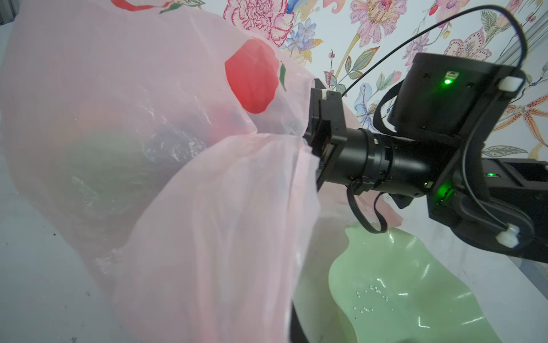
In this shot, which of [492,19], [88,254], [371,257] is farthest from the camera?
[492,19]

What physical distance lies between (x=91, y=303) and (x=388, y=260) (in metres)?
0.329

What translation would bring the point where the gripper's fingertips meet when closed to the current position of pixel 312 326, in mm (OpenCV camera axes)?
(45, 108, 110)

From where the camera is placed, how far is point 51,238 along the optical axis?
0.165m

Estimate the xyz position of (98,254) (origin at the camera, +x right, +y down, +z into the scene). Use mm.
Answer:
(-153, 72, 169)

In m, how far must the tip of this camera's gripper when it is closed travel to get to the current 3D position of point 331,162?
0.103

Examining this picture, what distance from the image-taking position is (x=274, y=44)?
1.597 feet

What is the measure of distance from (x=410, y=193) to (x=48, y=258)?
0.322 meters

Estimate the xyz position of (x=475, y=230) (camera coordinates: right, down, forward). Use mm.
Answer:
(158, 46, 148)

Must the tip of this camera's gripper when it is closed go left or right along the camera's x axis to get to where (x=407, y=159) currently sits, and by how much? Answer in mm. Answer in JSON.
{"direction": "right", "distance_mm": 126}

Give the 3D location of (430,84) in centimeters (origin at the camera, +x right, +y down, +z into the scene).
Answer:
(12.4, -6.0, 15.0)

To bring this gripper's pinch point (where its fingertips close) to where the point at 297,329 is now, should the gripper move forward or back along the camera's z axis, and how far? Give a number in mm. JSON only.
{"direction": "back", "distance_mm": 33}

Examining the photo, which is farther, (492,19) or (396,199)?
(492,19)

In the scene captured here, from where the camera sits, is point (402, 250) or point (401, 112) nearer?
point (401, 112)

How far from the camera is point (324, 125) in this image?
16.1cm

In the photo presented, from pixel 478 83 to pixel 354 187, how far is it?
113 millimetres

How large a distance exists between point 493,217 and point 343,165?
0.108 m

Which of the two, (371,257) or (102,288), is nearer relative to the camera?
(102,288)

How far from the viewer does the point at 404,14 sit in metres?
0.498

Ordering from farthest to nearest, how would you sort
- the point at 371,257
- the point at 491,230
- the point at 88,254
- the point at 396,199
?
the point at 371,257, the point at 396,199, the point at 88,254, the point at 491,230

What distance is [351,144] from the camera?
178 mm

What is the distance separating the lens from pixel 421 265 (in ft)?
0.876

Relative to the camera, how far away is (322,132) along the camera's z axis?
16.4cm

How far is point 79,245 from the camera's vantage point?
0.169 m

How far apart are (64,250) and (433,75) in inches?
12.96

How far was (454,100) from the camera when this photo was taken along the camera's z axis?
145mm
